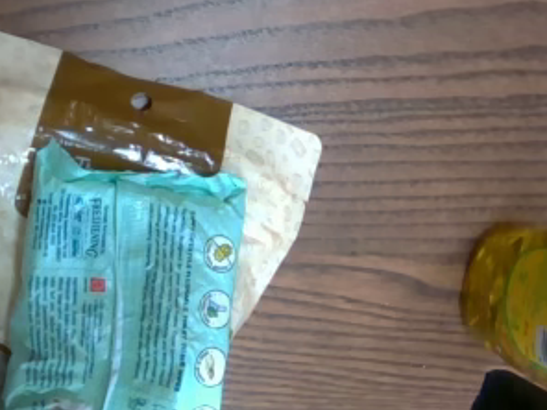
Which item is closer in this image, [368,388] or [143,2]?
[143,2]

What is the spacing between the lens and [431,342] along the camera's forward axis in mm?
292

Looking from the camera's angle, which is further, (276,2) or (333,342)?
(333,342)

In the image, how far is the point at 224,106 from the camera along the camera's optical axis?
0.24m

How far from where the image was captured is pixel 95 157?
0.21 meters

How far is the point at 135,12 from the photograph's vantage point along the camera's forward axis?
22.3cm

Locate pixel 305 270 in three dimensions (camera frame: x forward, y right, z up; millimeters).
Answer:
(265, 13, -28)

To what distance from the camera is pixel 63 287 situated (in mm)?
192

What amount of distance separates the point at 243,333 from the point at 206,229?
0.232 ft

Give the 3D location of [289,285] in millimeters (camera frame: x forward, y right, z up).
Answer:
(264, 6, -34)

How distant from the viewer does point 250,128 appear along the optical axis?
241 mm

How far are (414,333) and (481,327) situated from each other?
0.093 ft

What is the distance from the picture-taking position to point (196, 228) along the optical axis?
0.21m

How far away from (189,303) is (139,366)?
0.03m

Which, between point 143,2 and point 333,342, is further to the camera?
point 333,342

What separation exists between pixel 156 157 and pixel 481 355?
184 mm

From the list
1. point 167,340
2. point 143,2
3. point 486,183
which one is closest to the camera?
point 167,340

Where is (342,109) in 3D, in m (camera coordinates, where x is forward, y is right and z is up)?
(0.258, 0.028, 0.040)

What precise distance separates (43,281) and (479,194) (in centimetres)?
19.4

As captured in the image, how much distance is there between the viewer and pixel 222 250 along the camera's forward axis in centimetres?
21.0

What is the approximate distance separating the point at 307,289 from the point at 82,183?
115mm

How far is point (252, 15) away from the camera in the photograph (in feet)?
0.78

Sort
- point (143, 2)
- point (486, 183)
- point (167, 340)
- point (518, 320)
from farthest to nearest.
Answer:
point (486, 183), point (518, 320), point (143, 2), point (167, 340)
